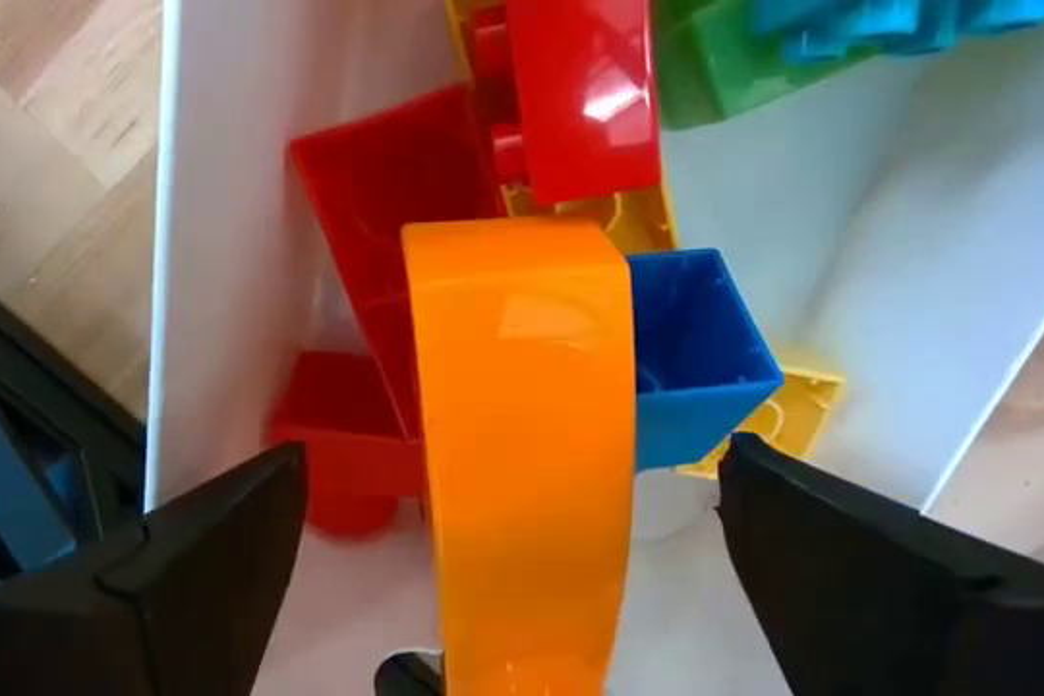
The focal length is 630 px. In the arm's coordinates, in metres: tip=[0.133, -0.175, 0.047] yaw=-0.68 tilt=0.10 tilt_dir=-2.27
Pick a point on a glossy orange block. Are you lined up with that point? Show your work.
Glossy orange block: pixel (526, 426)
Spot straight below the gripper: (507, 462)
Error right in the picture ≈ 0.001 m
Error up in the picture ≈ 0.018 m
Picture right, in the arm's axes = (cos(yaw), sin(yaw)) = (cos(-0.68), sin(-0.68)) = (0.778, -0.629)
Picture up, in the arm's axes = (-sin(yaw), cos(yaw)) = (0.629, 0.778)
Move = error right · picture right + error up · picture up = 0.001 · (0.778, -0.629) + 0.018 · (0.629, 0.778) = (0.012, 0.013) m
New position = tip + move = (0.133, -0.175) + (0.012, 0.013) = (0.145, -0.162) m
Length of the move = √(0.012² + 0.013²) = 0.018 m
Lined up (within 0.02 m)? 0.018 < 0.02, so yes
